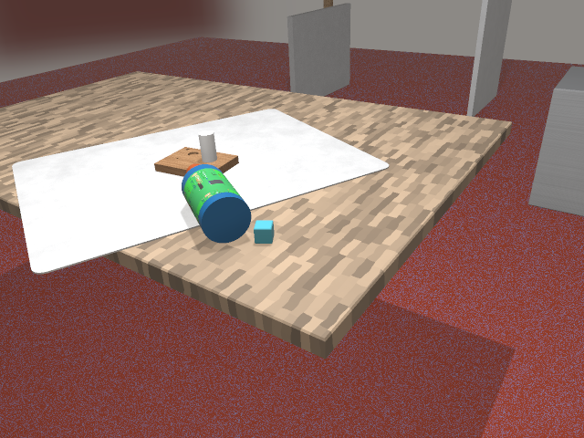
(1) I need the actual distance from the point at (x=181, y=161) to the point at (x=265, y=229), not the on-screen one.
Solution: 30.0cm.
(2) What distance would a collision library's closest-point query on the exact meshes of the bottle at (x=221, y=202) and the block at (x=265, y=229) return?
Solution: 0.6cm.
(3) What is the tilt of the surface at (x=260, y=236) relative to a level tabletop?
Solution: 90°.
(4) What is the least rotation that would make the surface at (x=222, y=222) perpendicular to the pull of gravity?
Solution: 90°.
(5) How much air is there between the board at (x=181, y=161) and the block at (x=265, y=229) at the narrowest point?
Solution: 19.3cm.
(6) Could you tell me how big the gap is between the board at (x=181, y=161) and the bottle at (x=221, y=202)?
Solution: 3.2cm.
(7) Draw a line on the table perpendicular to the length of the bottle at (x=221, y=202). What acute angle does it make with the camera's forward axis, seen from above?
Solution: 67°.
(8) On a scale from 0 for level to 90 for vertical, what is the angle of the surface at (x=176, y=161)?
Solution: 0°.
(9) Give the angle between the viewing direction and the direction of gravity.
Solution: 61°.
